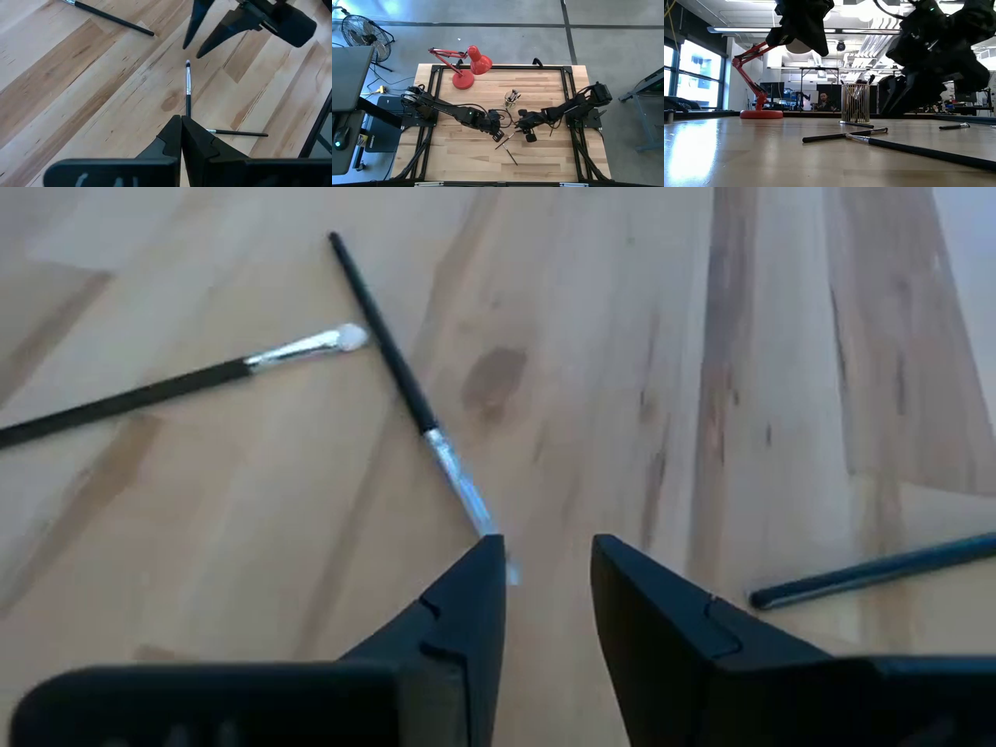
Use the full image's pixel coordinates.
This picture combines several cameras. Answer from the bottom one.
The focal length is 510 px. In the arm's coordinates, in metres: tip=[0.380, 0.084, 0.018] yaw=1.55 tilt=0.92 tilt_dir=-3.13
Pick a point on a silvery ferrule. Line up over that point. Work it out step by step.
Silvery ferrule: pixel (450, 465)
Going straight down, the gripper lands at: (553, 589)
Offset right in the image ≈ -0.029 m
Offset up in the image ≈ 0.036 m
Image right, in the arm's axes = (cos(yaw), sin(yaw)) = (cos(1.55), sin(1.55)) = (0.021, 1.000)
Image up, in the arm's axes = (-sin(yaw), cos(yaw)) = (-1.000, 0.021)
Move = offset right × image right + offset up × image up = -0.029 × (0.021, 1.000) + 0.036 × (-1.000, 0.021) = (-0.037, -0.028) m
Goal = tip + move = (0.380, 0.084) + (-0.037, -0.028) = (0.343, 0.056) m
Distance to move = √((-0.037)² + (-0.028)²) = 0.046 m
Lined up before the move (within 0.02 m)? 0.046 ≥ 0.02, so no
